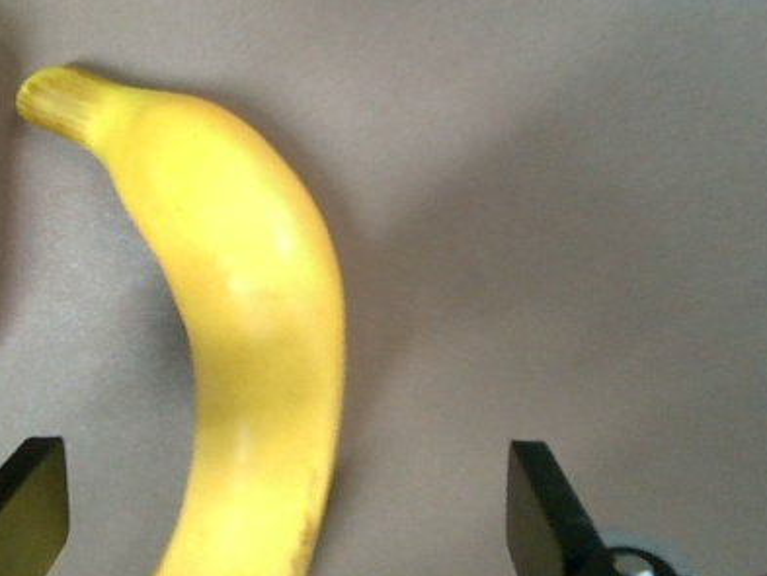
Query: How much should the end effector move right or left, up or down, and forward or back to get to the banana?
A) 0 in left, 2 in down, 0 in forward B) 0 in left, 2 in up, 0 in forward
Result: B) 0 in left, 2 in up, 0 in forward
